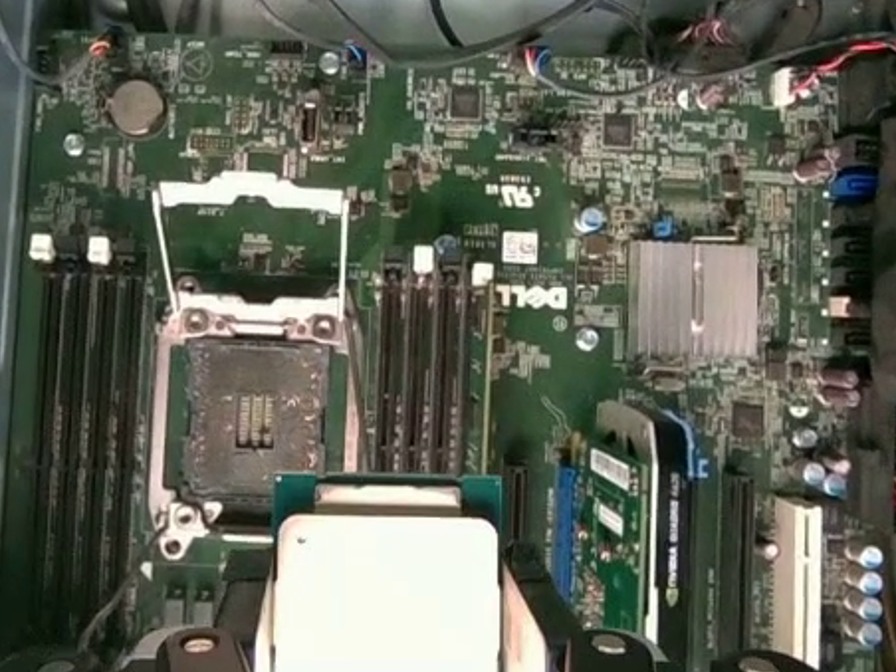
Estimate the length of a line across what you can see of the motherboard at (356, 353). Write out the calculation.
Actual size ~ 30.5 cm
Edges: (18, 335), (860, 380)
Apparent size = sqrt((860 - 18)**2 + (380 - 335)**2) = 843 px
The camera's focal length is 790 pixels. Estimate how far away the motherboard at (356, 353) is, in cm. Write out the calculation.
Depth = focal length * actual size / apparent size = 790 * 30.5 / 843 = 28.6 cm
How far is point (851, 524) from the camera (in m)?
0.282
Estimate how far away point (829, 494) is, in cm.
28.3
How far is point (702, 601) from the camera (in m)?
0.282
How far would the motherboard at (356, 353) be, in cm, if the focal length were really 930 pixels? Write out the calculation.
Depth = focal length * actual size / apparent size = 930 * 30.5 / 843 = 33.6 cm
